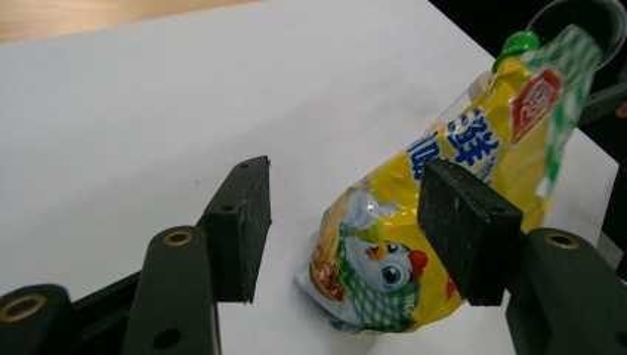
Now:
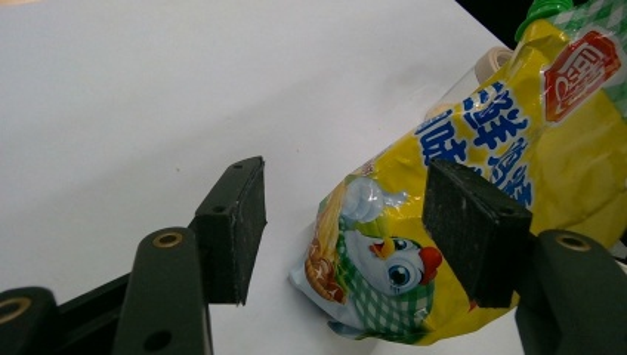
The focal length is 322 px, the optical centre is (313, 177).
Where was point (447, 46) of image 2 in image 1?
[446, 67]
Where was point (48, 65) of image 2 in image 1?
[86, 89]
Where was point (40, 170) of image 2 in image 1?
[79, 181]
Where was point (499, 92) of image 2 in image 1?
[476, 117]
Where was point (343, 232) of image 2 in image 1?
[343, 238]
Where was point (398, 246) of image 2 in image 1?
[390, 249]
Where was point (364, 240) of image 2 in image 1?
[361, 244]
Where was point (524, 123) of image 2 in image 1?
[496, 144]
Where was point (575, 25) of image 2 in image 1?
[536, 64]
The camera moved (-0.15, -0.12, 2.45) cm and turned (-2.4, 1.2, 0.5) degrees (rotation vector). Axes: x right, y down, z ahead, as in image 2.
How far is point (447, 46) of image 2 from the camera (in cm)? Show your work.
Same point in image 1: (446, 67)
Lens distortion: small
Corrected for the turn = (446, 67) rotated by (2.4, -1.2, -0.5) degrees = (439, 52)
Parallax in x = 439 − 447 = -8 px, too small to triangulate
Depth by eye ≈ 46.4 cm
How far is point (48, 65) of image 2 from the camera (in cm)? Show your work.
Same point in image 1: (86, 89)
Lens distortion: small
Corrected for the turn = (86, 89) rotated by (2.4, -1.2, -0.5) degrees = (72, 75)
Parallax in x = 72 − 48 = 24 px
Pixels from centre = 72 − 313 = -241 px
Depth = (focal length × move right − pixels from centre × move ahead) ÷ parallax = (322 × (-0.15) − (-241) × 2.45) ÷ 24 = (-48.3 − (-590.45)) ÷ 24 = 542.15 ÷ 24 = 22.6 cm
